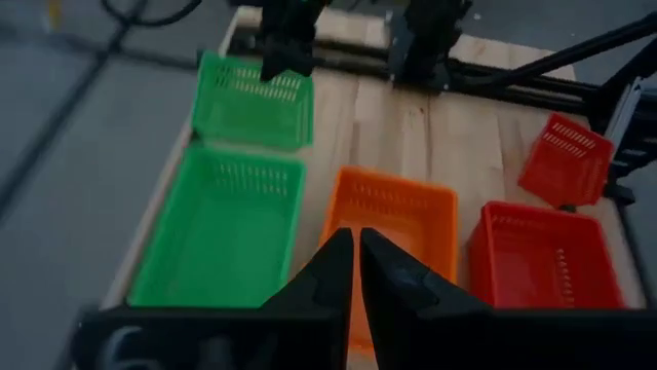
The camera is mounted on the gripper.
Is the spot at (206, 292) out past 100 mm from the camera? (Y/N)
Y.

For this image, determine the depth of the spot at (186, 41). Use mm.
1853 mm.

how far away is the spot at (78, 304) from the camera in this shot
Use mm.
1138 mm.

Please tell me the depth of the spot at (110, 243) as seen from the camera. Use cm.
125.4 cm.

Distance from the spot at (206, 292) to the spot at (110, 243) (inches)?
47.8 in.

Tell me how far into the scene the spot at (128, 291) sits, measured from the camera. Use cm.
42.8 cm.

